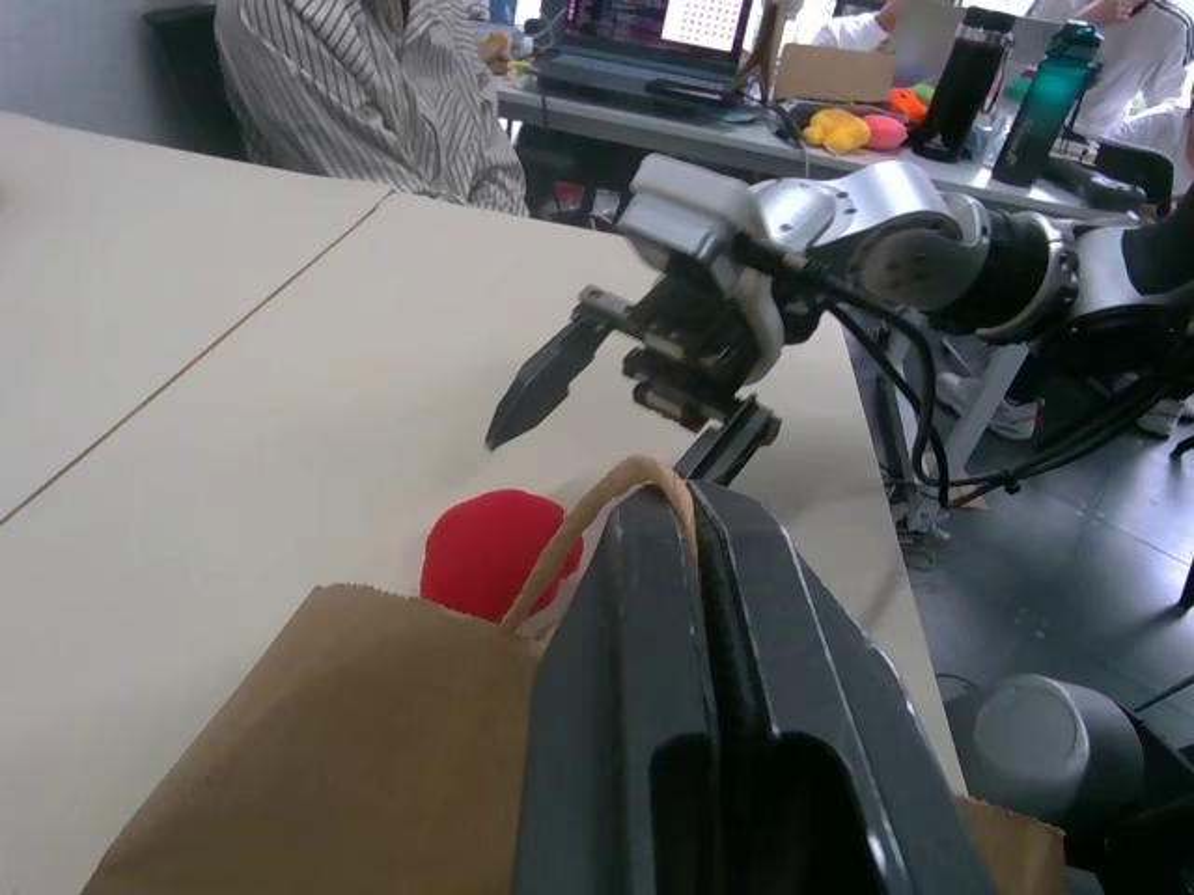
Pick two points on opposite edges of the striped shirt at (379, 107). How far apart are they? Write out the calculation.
Actual span ≈ 35.5 cm
Endpoints: (234, 107), (495, 107)
Apparent span = 495 - 234 = 261 px
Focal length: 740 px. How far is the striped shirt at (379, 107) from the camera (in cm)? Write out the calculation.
Depth = focal length × actual span / apparent span = 740 × 35.5 / 261 = 100.7 cm
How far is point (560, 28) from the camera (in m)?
1.19
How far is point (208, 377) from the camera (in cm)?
43.0
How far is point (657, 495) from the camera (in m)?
0.09
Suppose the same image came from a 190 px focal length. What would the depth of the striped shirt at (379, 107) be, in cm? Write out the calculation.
Depth = focal length × actual span / apparent span = 190 × 35.5 / 261 = 25.8 cm
